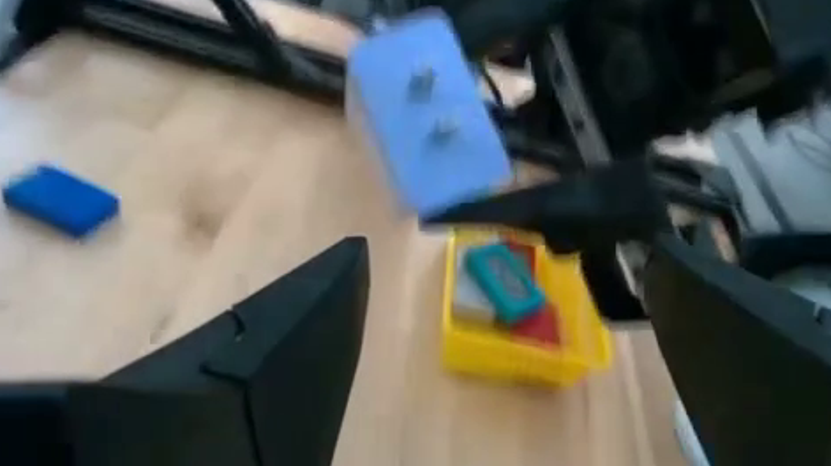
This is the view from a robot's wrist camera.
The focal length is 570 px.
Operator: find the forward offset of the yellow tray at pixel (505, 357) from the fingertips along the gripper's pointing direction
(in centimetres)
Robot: 20.5 cm.
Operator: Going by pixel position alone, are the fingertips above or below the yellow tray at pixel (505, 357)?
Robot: Above.
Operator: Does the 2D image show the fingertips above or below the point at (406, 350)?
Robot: Above.
